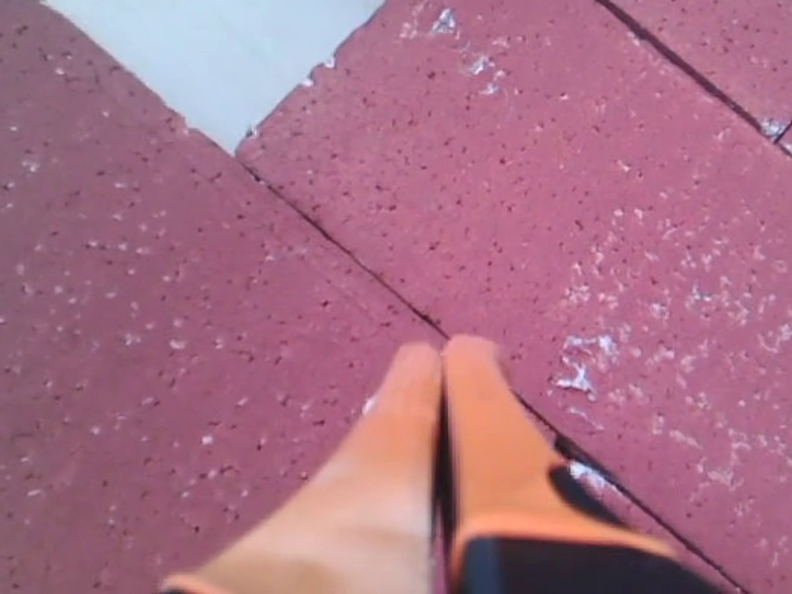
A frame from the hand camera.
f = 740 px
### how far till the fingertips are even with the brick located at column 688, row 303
Along the gripper's pointing direction, the brick located at column 688, row 303 lies ahead of the fingertips by 9.6 centimeters.

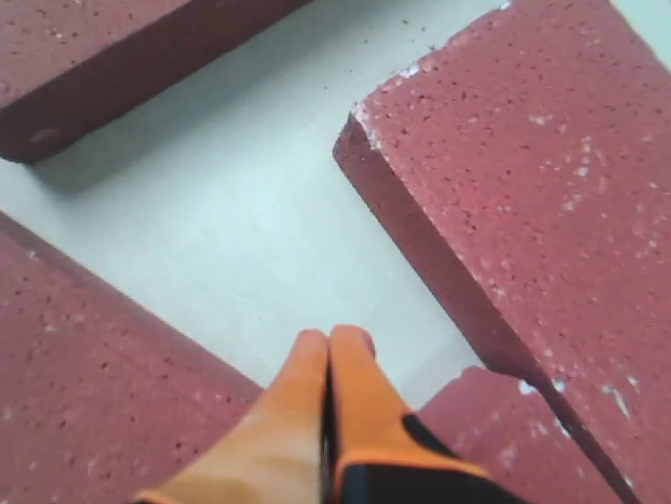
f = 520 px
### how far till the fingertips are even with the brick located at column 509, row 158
Along the gripper's pointing direction, the brick located at column 509, row 158 lies ahead of the fingertips by 8.1 centimeters.

